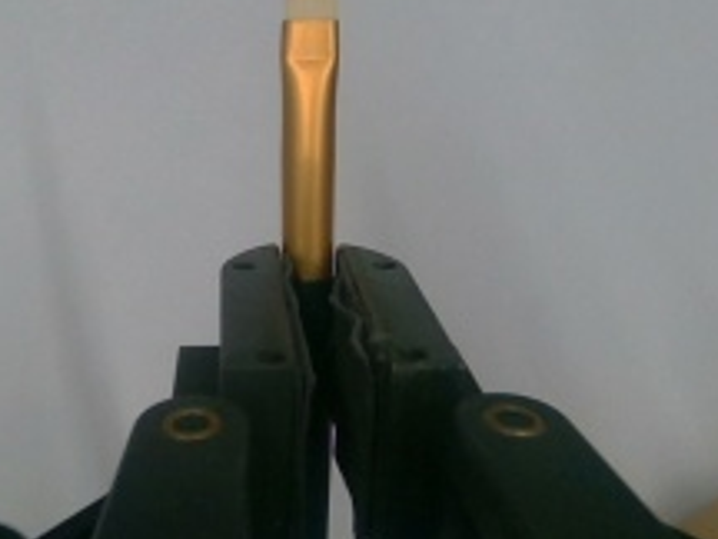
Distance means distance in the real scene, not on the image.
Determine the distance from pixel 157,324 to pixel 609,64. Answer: 16.4 cm
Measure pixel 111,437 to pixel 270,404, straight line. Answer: 12.2 cm
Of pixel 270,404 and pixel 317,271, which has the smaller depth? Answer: pixel 270,404
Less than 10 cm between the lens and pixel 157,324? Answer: no
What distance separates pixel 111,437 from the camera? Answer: 17.6 cm
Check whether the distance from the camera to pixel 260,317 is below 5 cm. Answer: no
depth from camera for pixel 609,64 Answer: 24.4 cm
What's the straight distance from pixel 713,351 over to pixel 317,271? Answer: 16.3 cm
